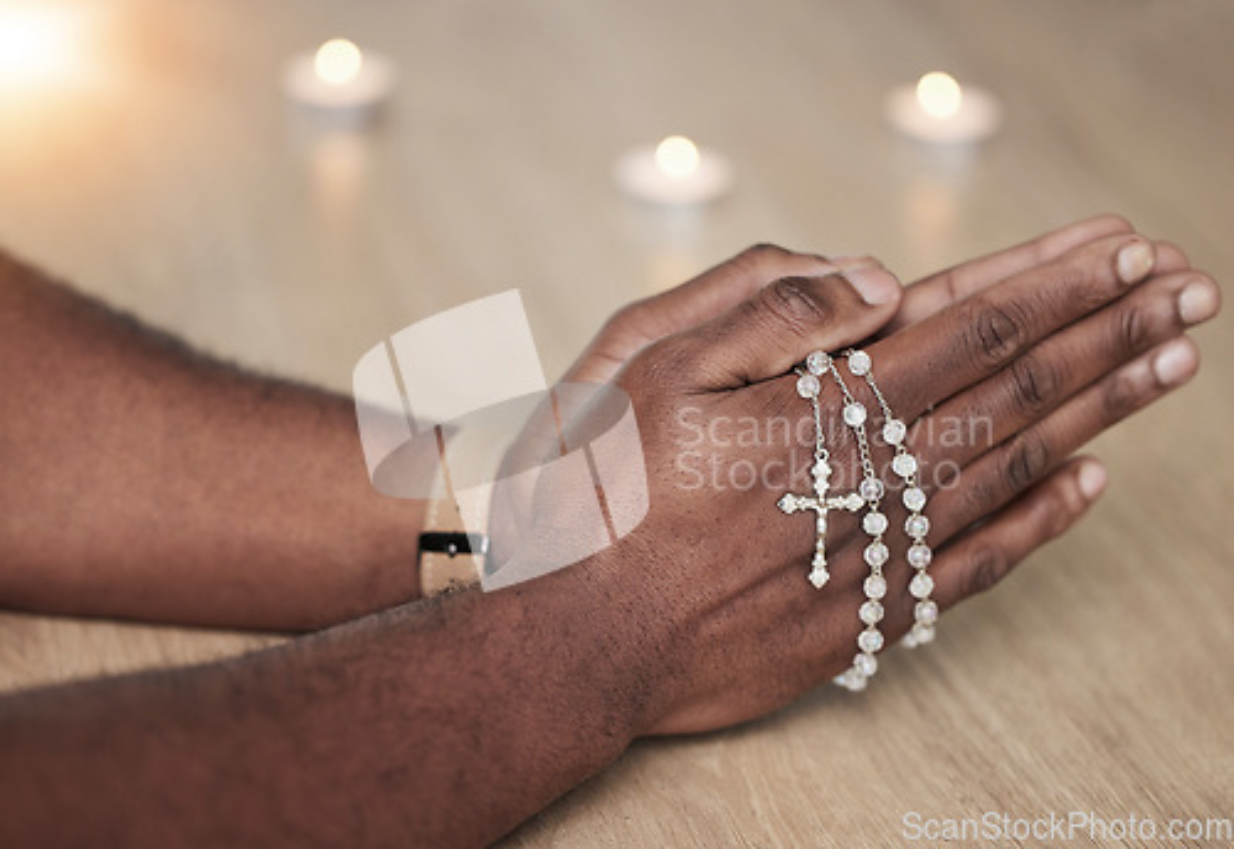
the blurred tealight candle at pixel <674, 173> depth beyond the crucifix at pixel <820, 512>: 0.269 m
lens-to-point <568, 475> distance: 0.546 m
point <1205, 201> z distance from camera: 0.804 m
